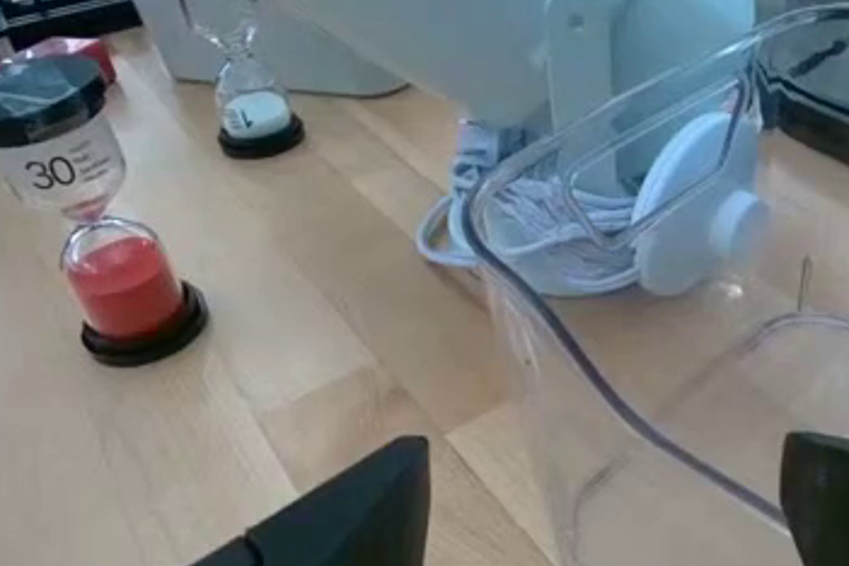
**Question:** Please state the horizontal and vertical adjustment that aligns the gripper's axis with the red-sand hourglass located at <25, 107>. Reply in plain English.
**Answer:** About 166 millimeters left and 38 millimeters up.

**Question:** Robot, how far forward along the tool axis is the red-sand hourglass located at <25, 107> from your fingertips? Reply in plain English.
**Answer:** 150 millimeters along the approach axis.

